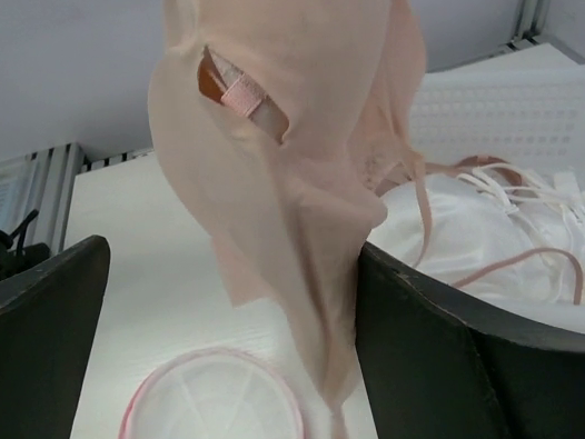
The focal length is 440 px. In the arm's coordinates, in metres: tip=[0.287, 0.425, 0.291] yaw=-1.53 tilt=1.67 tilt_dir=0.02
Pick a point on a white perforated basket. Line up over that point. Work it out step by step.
White perforated basket: at (526, 118)
Where the gripper would land: below the image
Error right in the image ≈ 0.270 m
Error up in the image ≈ 0.269 m
Image right, in the arm's axes = (cos(yaw), sin(yaw)) = (cos(-1.53), sin(-1.53)) = (0.041, -0.999)
Image up, in the arm's axes = (-sin(yaw), cos(yaw)) = (0.999, 0.041)
Move = error right · image right + error up · image up = 0.270 · (0.041, -0.999) + 0.269 · (0.999, 0.041) = (0.280, -0.259) m
New position = tip + move = (0.287, 0.425) + (0.280, -0.259) = (0.567, 0.166) m
Distance to move = √(0.280² + (-0.259)²) = 0.381 m
Lined up before moving (within 0.02 m)? 0.381 ≥ 0.02, so no
